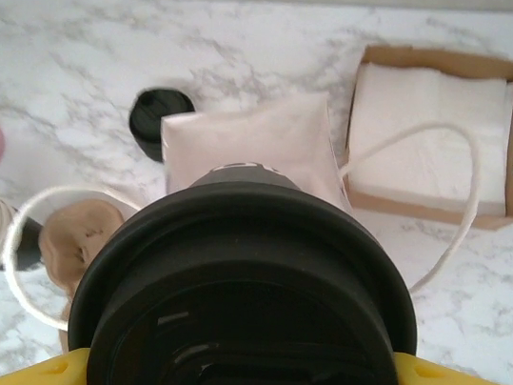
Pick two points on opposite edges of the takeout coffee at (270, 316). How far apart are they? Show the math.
True size ≈ 8.2 cm
Edge pixels: (70, 316), (414, 316)
Size in pixels = 414 - 70 = 344 px
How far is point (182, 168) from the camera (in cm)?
24.5
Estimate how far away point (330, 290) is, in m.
0.070
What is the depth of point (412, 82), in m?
0.505
